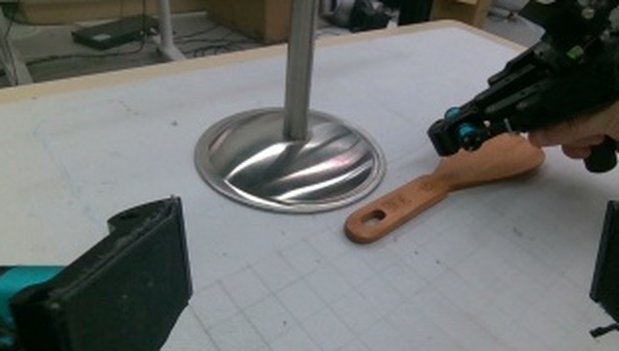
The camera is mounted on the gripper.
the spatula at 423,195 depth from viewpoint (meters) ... 0.303
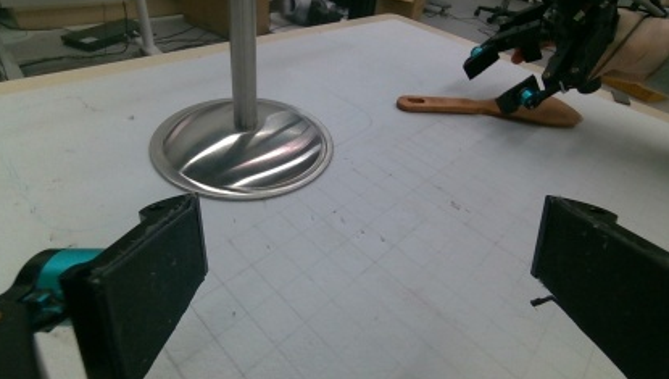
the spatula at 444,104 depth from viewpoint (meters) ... 0.393
